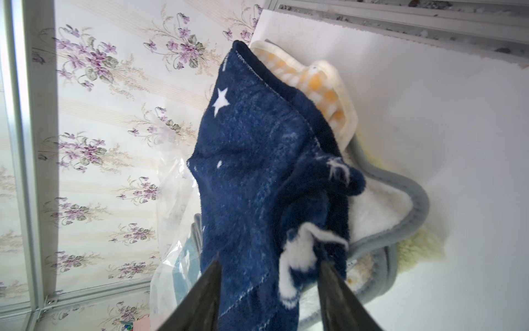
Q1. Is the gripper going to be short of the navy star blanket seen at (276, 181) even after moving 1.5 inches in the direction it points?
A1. Yes.

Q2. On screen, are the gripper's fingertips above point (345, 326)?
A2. Yes.

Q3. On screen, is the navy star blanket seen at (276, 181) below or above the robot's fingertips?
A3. Above.

